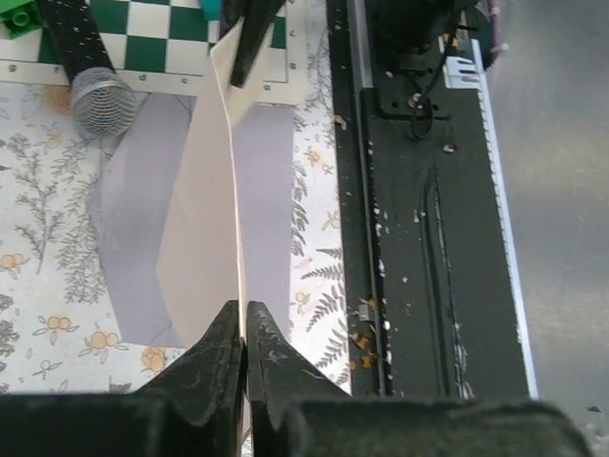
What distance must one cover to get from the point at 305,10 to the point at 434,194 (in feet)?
0.72

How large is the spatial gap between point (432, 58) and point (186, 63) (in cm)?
23.7

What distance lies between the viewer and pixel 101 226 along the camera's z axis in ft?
1.23

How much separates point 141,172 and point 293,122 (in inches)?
5.67

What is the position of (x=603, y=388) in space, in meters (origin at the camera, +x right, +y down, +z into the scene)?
(0.255, 0.137, 0.438)

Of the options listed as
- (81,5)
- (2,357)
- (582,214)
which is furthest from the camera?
(582,214)

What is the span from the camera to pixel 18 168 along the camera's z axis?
0.38m

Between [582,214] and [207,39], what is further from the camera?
[582,214]

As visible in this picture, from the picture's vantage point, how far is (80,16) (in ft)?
1.30

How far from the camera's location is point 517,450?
0.106 ft

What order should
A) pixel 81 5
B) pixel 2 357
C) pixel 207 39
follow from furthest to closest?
1. pixel 207 39
2. pixel 81 5
3. pixel 2 357

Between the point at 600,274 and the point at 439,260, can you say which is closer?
the point at 439,260

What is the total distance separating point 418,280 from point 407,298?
0.02 metres

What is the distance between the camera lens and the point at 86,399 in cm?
3.2

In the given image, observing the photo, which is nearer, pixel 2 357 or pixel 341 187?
pixel 2 357

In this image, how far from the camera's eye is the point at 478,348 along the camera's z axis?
1.381ft

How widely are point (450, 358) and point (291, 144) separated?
22.7 centimetres

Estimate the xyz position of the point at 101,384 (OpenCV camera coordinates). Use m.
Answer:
(-0.151, 0.116, 0.344)

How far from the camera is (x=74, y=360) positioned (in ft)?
1.13

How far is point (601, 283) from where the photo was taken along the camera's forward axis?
47.0 centimetres

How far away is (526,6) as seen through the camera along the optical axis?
558 millimetres

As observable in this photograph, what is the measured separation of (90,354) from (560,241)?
42.3cm

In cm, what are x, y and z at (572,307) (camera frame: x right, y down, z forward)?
(23.6, 7.1, 45.5)
